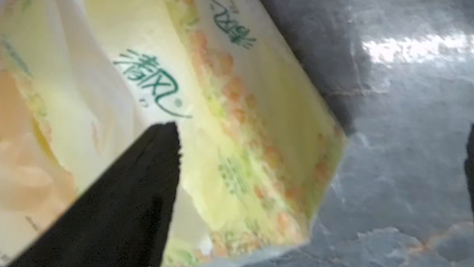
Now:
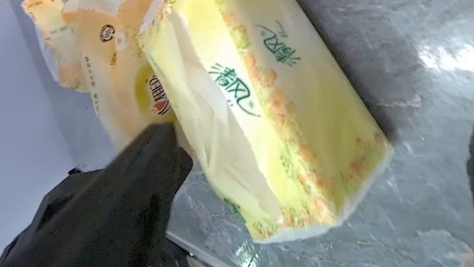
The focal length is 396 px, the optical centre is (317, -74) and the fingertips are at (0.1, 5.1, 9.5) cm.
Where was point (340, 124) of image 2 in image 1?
[302, 118]
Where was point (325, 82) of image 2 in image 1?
[283, 69]
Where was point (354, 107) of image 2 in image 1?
[312, 97]
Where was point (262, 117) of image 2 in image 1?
[197, 118]
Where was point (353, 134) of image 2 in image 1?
[315, 129]
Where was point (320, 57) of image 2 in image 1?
[274, 40]
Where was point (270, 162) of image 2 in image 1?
[201, 176]
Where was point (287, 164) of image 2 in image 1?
[230, 176]
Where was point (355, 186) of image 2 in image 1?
[320, 192]
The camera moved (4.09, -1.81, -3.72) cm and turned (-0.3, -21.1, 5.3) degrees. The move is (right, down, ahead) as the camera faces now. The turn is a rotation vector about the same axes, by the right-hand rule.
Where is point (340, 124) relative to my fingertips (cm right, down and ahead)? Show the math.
Match in image 1: (302, 118)
Lens distortion: small
Without the rotation = (302, 118) rotated by (0.3, 21.1, -5.3) degrees = (472, 121)
Shift in x = 472 - 340 = 132 px
Pixels from centre = 472 - 317 = 155 px
Depth = (focal length * move right - pixels from centre * move ahead) / shift = (396 * 4.09 - 155 * (-3.72)) / 132 = (1619.64 - (-576.6)) / 132 = 2196.24 / 132 = 16.6 cm
Right of the camera ~ 1.0 cm
Down from the camera ~ 7.8 cm
From the fingertips = (right, down, depth) - fingertips = (1.0, 7.8, 16.6) - (0.1, 5.1, 9.5) = (0.9, 2.7, 7.1) cm
Between the fingers? no
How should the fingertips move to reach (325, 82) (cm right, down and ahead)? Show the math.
Match in image 1: (283, 69)
Lens distortion: small
Without the rotation = (283, 69) rotated by (0.3, 21.1, -5.3) degrees = (446, 68)
Shift in x = 446 - 325 = 121 px
Pixels from centre = 446 - 317 = 129 px
Depth = (focal length * move right - pixels from centre * move ahead) / shift = (396 * 4.09 - 129 * (-3.72)) / 121 = (1619.64 - (-479.88)) / 121 = 2099.52 / 121 = 17.4 cm
Right of the camera ~ 0.4 cm
Down from the camera ~ 6.4 cm
From the fingertips = (right, down, depth) - fingertips = (0.4, 6.4, 17.4) - (0.1, 5.1, 9.5) = (0.3, 1.3, 7.9) cm
Between the fingers? no
